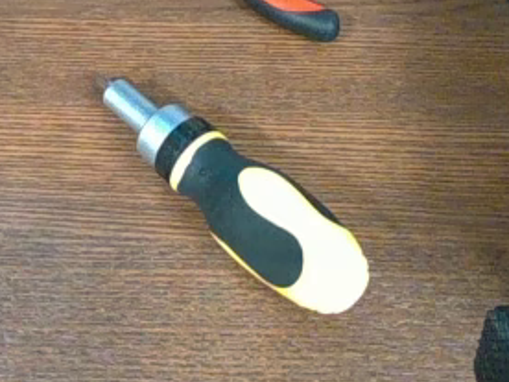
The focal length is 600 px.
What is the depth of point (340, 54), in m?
0.241
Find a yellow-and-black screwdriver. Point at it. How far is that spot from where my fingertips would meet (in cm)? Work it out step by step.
Where the fingertips would meet: at (194, 342), depth: about 9.5 cm
Yellow-and-black screwdriver: at (279, 231), depth: about 17.3 cm
Ahead = object depth - fingertip depth = 17.3 - 9.5 = 7.8 cm
Right of the fingertips: about 2.4 cm
Down from the fingertips: about -0.5 cm
Distance = sqrt(ahead^2 + right^2 + down^2) = sqrt(7.8^2 + 2.4^2 + (-0.5)^2) = 8.2 cm
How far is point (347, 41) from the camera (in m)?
0.244
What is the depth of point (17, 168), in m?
0.220
